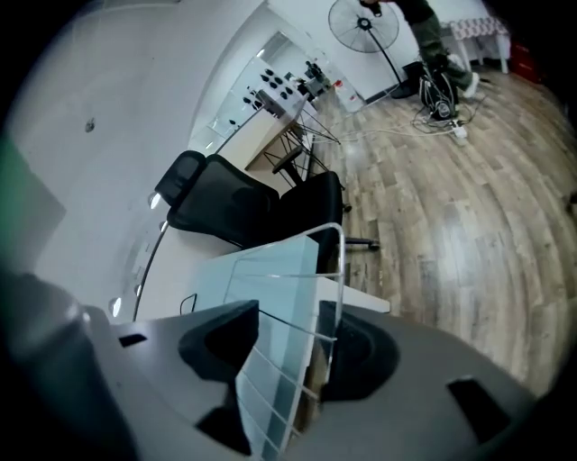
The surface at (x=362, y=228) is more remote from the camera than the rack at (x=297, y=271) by 0.758 metres.
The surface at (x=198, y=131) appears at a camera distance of 2.942 metres.
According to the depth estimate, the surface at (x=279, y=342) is 0.112 metres from the camera.
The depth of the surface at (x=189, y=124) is 2.151 metres.
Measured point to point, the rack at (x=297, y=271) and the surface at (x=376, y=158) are 1.379 metres apart.
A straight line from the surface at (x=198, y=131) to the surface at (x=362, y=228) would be 4.761 metres long.
